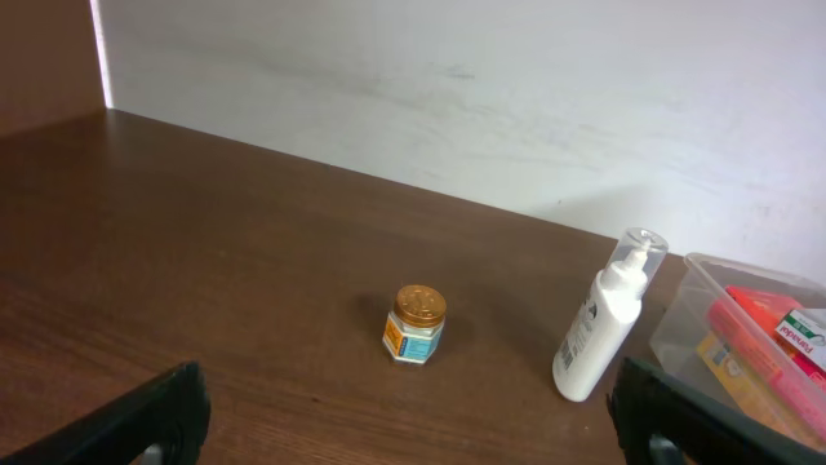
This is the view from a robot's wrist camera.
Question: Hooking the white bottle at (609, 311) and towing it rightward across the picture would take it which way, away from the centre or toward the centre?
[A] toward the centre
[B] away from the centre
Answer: B

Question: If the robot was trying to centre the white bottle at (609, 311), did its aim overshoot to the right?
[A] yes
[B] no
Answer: B

